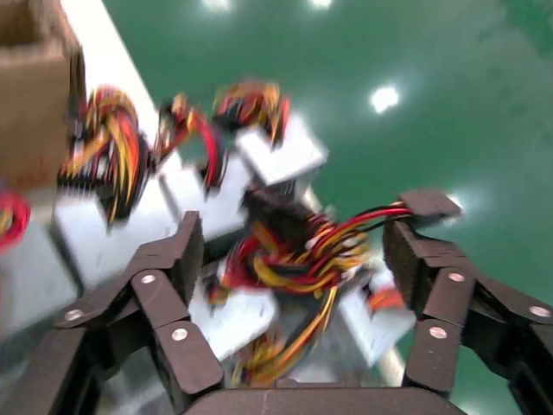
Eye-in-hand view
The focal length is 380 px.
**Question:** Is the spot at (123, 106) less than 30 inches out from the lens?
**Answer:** Yes

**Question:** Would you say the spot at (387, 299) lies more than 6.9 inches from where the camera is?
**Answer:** Yes

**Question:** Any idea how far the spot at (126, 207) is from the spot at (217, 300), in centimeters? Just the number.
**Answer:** 10.4

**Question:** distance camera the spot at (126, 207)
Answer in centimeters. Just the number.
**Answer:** 28.0

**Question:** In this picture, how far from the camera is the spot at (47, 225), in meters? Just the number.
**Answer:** 0.271

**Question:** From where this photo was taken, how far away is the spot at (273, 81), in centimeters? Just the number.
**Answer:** 171.9

